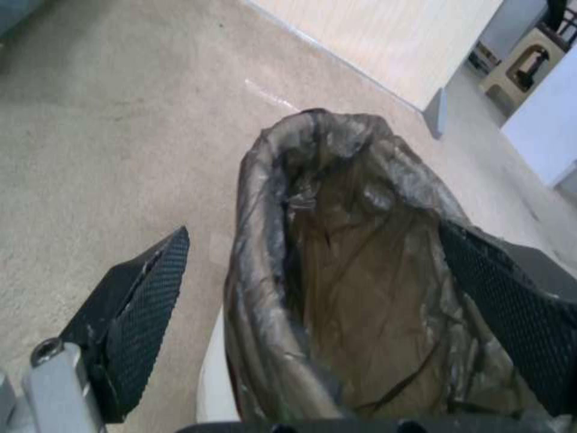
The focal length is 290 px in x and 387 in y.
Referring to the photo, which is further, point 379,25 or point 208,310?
point 379,25

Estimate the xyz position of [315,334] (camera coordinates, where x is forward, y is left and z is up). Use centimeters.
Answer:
(43.0, -4.1, -12.5)

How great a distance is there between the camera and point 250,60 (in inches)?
34.53

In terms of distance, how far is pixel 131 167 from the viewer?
1.641 feet

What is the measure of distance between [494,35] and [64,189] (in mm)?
4072

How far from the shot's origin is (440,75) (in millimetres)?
1261

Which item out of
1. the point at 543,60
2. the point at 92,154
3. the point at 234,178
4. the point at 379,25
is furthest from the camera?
the point at 543,60

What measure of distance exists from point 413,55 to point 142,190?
45.09 inches

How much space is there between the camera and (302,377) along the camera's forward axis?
147mm

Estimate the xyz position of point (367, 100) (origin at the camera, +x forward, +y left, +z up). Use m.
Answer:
(1.142, -0.308, 0.346)

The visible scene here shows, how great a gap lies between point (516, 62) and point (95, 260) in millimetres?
2705

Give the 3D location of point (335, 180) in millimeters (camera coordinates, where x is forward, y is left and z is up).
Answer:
(316, -50, 31)

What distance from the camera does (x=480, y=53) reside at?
3179mm

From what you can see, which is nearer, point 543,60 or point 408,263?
point 408,263

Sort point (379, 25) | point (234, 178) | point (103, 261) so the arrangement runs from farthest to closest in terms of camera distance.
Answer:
point (379, 25) > point (234, 178) > point (103, 261)

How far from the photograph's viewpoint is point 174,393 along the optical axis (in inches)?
14.31

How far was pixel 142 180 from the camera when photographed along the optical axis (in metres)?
0.50

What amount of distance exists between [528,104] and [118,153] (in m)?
2.12

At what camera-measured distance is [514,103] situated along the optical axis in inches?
82.06

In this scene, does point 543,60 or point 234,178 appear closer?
point 234,178

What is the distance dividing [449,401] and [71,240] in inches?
18.76

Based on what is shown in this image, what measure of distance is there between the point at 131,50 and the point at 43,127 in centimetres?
25.9

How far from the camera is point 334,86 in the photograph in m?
1.07
